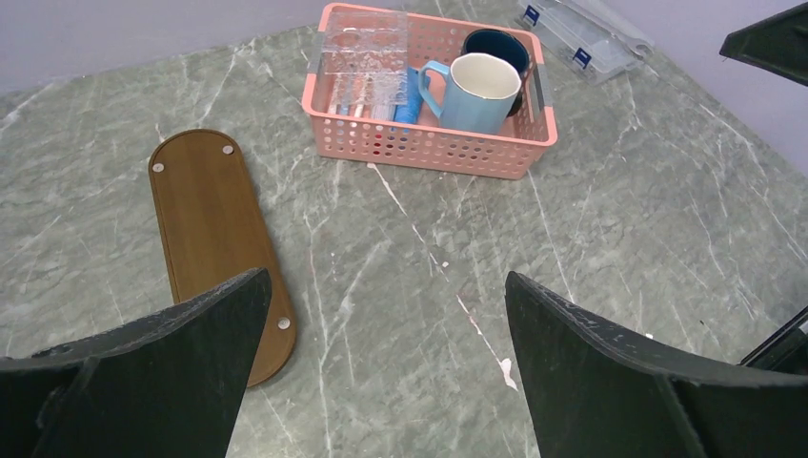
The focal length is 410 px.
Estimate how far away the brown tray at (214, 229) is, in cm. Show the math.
Actual size ~ 10.3 cm
Edge pixels: (169, 275), (272, 241)
Size in the image = sqrt((272 - 169)**2 + (275 - 241)**2) = 108 px
Distance from the camera = focal length * actual size / size in the image = 410 * 10.3 / 108 = 39.1 cm
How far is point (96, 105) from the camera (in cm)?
51.9
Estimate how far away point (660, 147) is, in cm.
61.7
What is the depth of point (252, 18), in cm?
59.7
